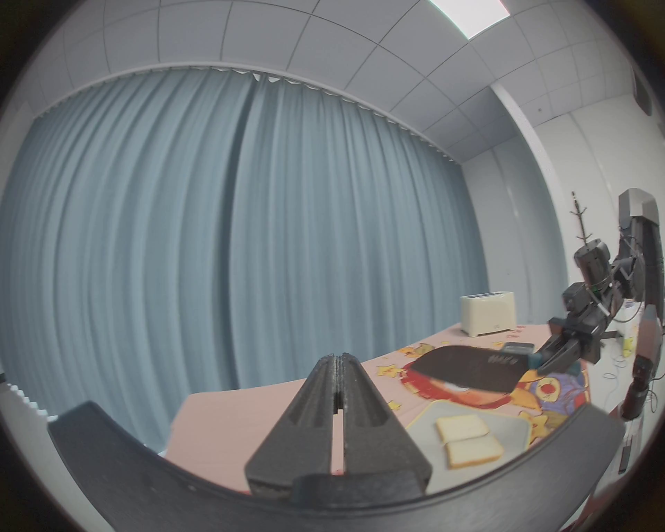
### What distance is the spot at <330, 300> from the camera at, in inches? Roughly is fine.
42 inches.

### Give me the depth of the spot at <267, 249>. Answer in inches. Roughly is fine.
36 inches.

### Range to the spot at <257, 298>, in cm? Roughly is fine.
86 centimetres.

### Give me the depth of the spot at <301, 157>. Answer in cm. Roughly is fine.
111 centimetres.

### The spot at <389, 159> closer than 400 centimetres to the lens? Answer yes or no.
Yes.

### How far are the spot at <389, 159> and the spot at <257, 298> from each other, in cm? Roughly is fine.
167 centimetres.

